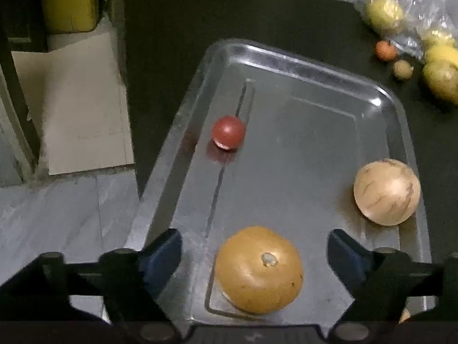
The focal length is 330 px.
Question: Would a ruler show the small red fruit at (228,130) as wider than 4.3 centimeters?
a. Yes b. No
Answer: b

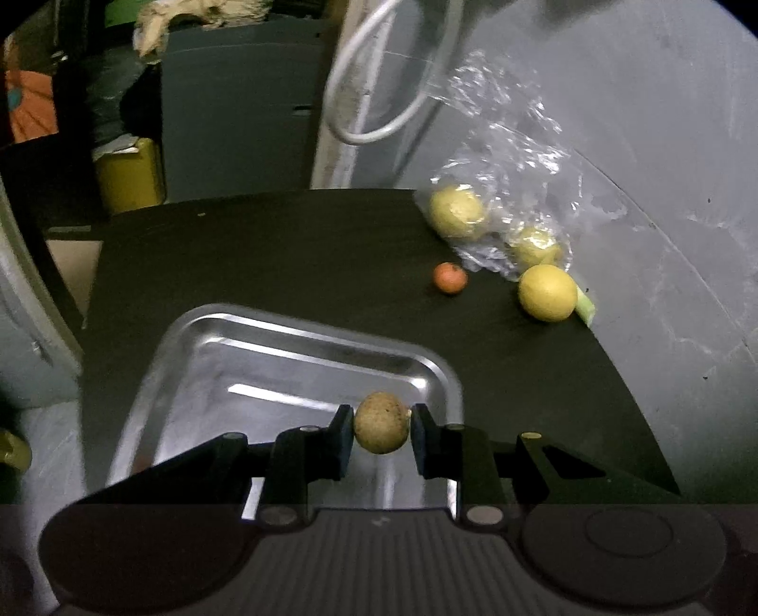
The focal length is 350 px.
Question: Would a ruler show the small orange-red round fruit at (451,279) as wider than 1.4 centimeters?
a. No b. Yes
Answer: b

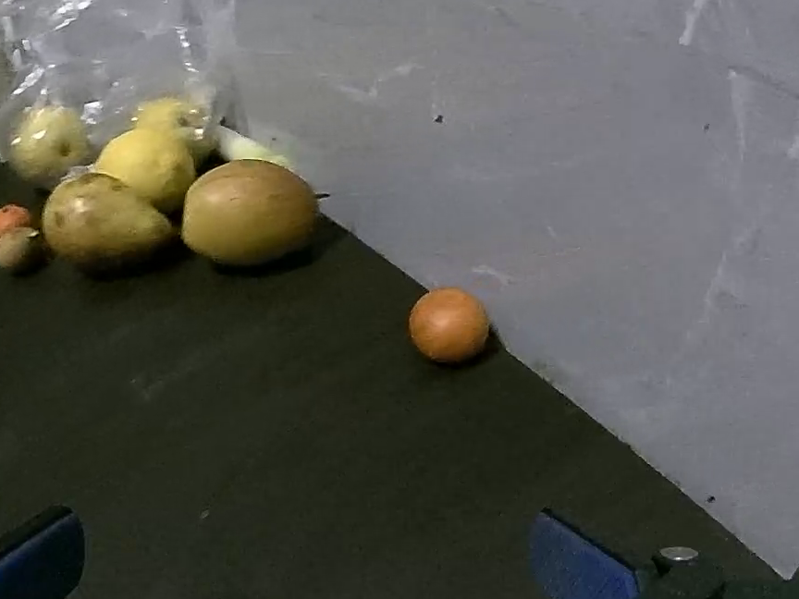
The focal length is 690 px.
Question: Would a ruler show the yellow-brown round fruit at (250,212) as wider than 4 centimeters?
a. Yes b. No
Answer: a

